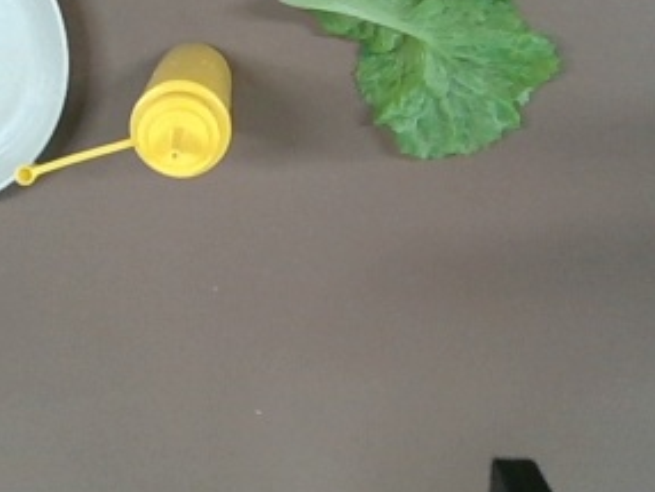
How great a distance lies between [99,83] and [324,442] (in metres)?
0.295

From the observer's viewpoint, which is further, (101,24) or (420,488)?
(420,488)

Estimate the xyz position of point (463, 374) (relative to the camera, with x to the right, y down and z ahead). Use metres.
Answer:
(0.094, 0.087, 0.627)

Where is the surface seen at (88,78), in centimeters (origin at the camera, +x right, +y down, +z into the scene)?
(-15.0, -10.5, 54.2)

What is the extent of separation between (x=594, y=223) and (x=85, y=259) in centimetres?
33.6

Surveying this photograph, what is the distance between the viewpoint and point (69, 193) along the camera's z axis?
0.569 meters

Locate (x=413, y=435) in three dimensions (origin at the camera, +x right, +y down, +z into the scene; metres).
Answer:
(0.060, 0.133, 0.644)

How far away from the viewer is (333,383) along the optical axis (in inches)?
24.66

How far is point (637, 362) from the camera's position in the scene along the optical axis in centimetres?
62.9

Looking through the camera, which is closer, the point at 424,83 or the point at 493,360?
the point at 424,83

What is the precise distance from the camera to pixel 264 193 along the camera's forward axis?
57.5 cm

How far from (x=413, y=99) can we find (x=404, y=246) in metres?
0.105

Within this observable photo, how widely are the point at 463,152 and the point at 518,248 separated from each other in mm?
80

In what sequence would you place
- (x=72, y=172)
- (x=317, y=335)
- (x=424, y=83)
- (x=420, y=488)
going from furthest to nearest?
1. (x=420, y=488)
2. (x=317, y=335)
3. (x=72, y=172)
4. (x=424, y=83)

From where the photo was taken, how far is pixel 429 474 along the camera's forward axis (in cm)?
65.5

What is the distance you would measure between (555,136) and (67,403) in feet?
1.238

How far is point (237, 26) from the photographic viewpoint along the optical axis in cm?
53.5

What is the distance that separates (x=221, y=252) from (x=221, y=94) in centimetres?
17.3

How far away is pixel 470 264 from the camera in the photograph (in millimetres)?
598

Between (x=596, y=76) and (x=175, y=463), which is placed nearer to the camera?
(x=596, y=76)

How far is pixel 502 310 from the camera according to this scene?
61.1 centimetres

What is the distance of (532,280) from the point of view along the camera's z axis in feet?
1.982

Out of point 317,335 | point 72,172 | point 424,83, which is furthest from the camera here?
point 317,335
